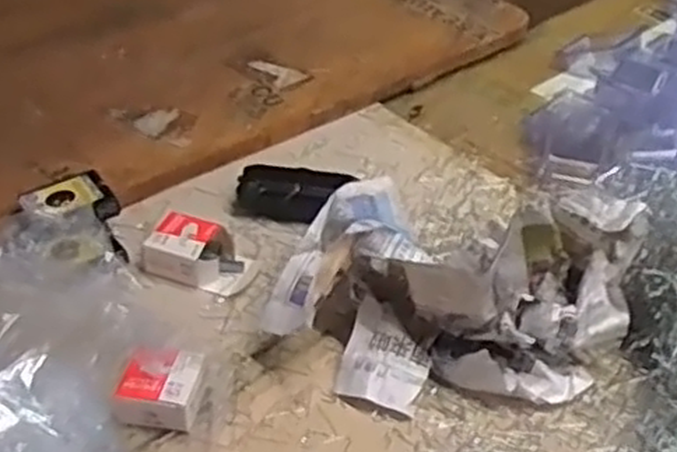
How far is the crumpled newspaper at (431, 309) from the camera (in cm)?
63.6
